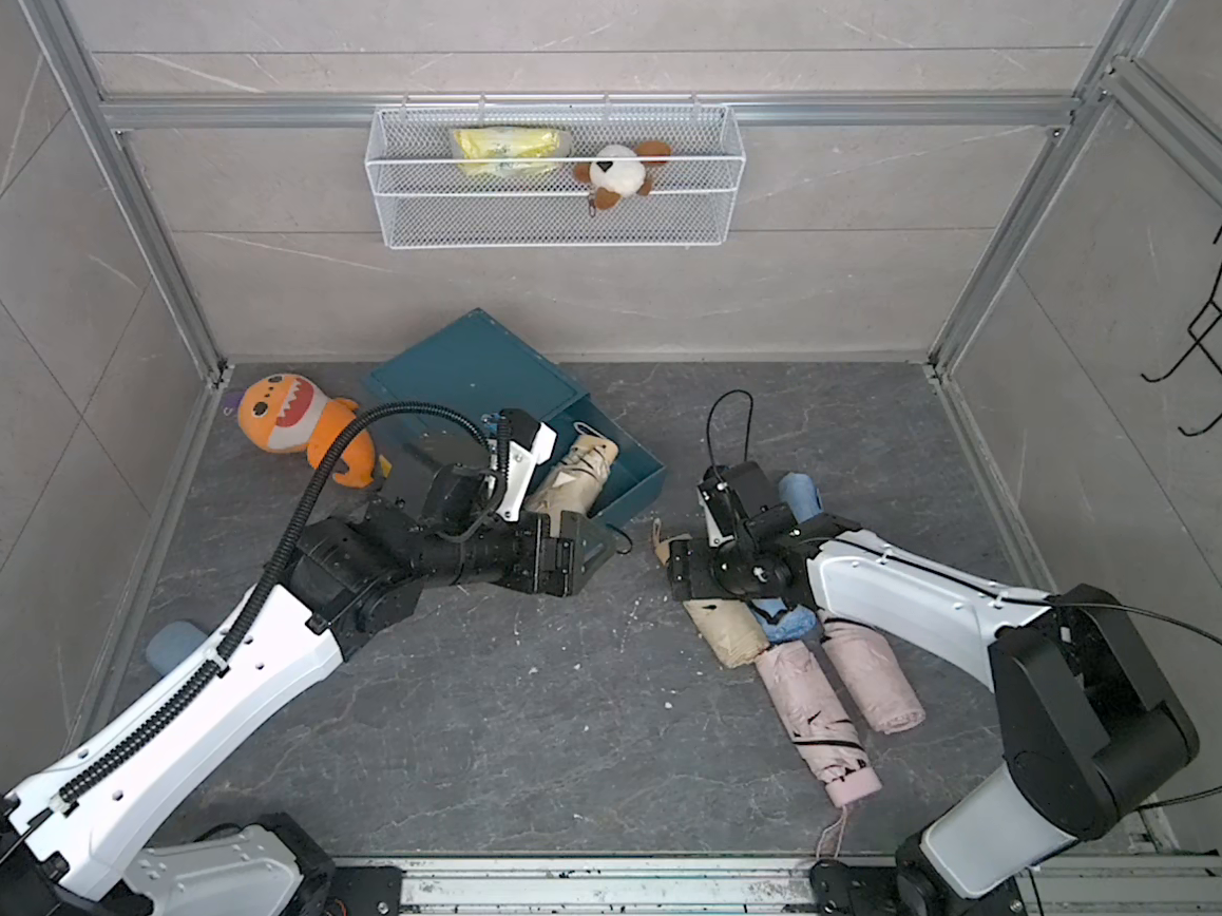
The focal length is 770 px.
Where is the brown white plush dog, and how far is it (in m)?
(617, 171), 0.870 m
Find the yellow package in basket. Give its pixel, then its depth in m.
(480, 149), 0.854 m
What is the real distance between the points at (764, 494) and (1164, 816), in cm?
61.1
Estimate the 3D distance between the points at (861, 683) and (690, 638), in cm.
19.4
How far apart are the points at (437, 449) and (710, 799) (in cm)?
54.4
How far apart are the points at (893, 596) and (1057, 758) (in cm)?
14.2
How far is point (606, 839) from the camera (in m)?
0.80
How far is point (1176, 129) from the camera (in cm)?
79.4
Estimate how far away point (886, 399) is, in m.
1.19
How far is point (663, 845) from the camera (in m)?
0.79
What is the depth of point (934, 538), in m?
1.03
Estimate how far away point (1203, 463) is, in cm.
79.9
